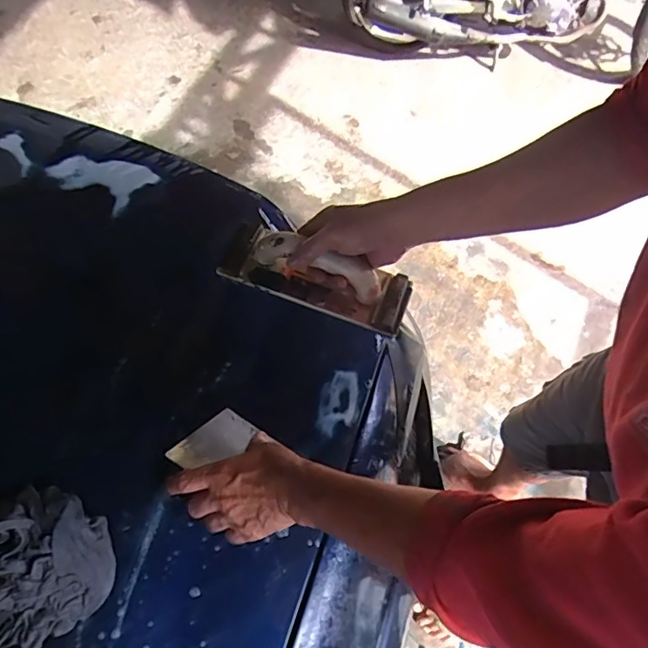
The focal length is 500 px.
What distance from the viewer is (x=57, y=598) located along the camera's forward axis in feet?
1.606

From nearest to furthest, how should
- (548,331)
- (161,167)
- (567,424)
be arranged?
1. (567,424)
2. (161,167)
3. (548,331)

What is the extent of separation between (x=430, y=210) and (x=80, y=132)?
2.529ft

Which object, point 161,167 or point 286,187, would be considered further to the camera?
point 286,187

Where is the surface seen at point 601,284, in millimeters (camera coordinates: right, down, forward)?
(1232, -176, 2199)

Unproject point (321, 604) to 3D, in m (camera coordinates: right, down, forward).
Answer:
(-0.003, 0.329, 0.579)

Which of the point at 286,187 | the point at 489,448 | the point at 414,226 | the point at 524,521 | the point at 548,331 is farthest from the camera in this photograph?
the point at 286,187

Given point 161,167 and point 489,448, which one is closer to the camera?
point 161,167

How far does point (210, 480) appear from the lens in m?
0.520

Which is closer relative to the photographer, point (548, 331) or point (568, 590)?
point (568, 590)

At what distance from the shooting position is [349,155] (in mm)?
2651

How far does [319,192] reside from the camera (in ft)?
8.275

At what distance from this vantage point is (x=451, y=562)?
1.131 ft

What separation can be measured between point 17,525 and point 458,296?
196.5cm

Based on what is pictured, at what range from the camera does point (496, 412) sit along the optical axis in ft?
6.383

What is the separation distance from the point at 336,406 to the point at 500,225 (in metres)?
0.320

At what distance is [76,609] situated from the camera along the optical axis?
0.497 m

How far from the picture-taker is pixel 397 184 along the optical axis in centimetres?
251.2

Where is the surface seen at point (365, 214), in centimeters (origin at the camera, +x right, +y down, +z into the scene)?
(4.2, -11.0, 49.9)

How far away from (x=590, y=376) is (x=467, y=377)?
1341 mm

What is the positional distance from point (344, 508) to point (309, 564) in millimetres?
191

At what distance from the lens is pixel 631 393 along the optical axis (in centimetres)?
33.0

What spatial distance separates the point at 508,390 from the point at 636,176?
165.4 cm
